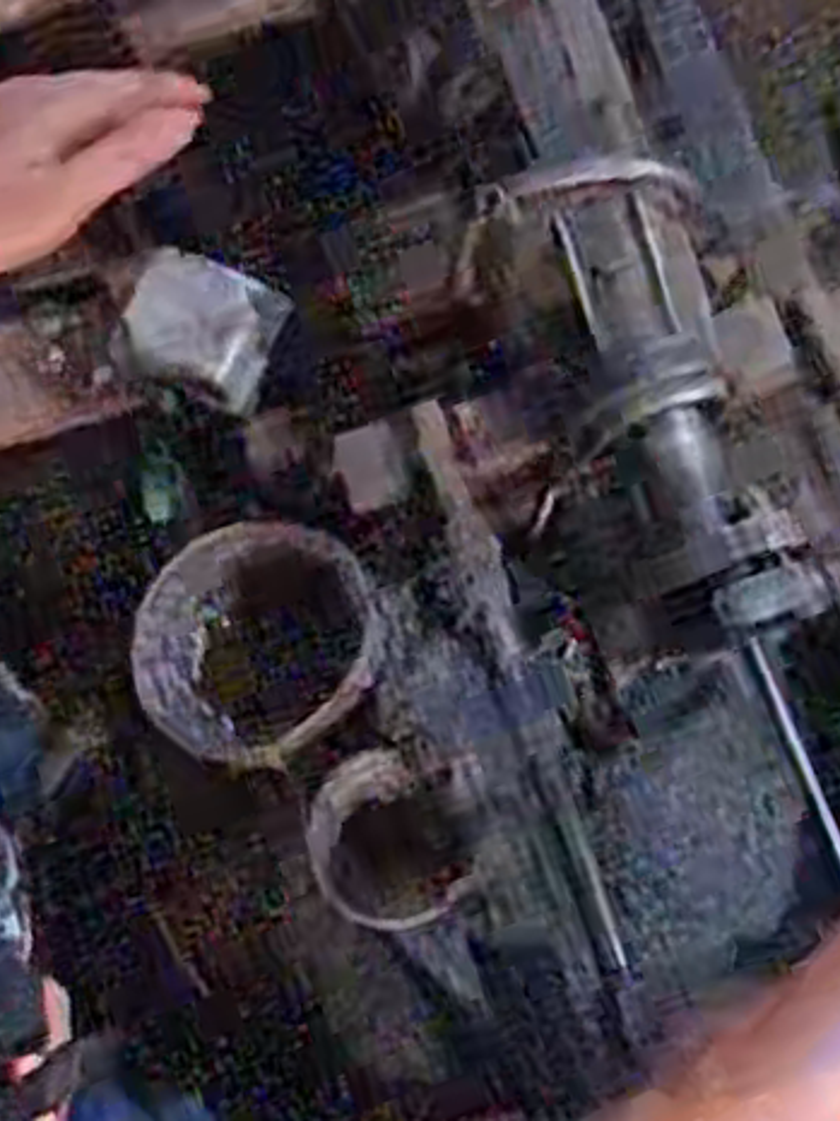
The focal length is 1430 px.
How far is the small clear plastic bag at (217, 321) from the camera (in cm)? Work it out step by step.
Edge pixels: (124, 298), (271, 360)
True size: about 8.8 cm
Size in pixels = sqrt((271 - 124)^2 + (360 - 298)^2) = 160 px
Distance = focal length * true size / size in pixels = 1430 * 8.8 / 160 = 78.7 cm
